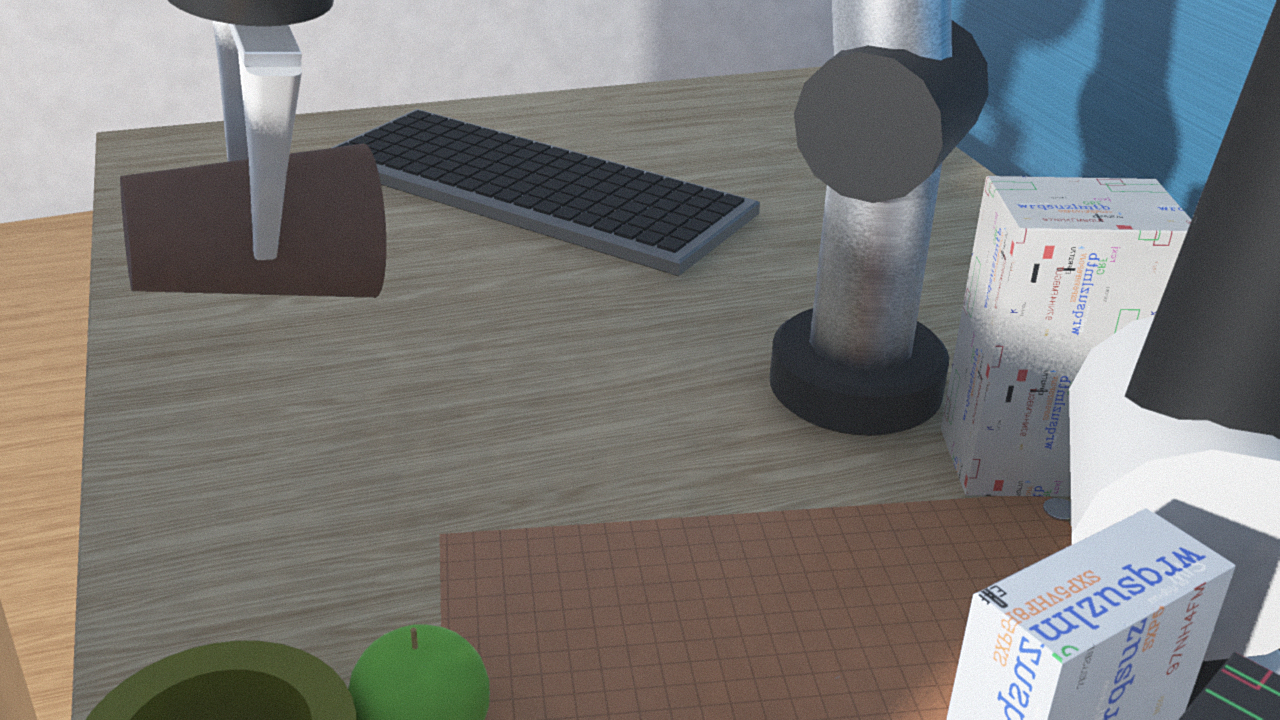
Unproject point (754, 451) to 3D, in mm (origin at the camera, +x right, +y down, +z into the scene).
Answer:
(69, 55, 777)

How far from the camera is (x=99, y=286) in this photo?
3.044 feet

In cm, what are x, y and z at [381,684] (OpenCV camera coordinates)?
(-10.8, 13.5, 54.0)

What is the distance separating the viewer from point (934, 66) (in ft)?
2.269

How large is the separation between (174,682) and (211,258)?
18.3 centimetres

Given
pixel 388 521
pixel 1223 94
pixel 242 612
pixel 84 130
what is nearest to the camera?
pixel 242 612

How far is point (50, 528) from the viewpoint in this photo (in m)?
2.050

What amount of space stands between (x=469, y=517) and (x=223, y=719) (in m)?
0.189

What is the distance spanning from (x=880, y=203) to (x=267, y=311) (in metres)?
0.434

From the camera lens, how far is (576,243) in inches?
39.39

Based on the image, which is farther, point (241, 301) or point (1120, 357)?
point (241, 301)

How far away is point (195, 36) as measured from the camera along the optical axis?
9.618ft

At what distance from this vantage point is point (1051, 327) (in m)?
0.686

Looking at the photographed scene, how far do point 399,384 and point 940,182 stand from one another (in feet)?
1.762

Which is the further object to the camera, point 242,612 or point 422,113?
point 422,113

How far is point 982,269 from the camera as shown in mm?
717

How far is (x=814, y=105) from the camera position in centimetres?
71.0
